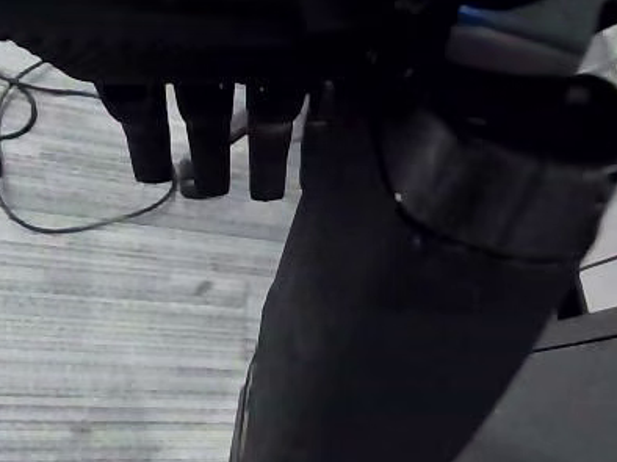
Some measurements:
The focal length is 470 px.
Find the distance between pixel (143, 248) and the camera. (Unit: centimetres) ~67.3 centimetres
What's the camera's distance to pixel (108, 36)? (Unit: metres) ~0.057 metres
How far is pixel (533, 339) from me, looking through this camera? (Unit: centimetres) ~6.3 centimetres
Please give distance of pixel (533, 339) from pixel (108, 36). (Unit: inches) ~2.6 inches
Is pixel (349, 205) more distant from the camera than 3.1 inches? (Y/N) N
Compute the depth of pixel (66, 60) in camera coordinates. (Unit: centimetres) ~6.8 centimetres
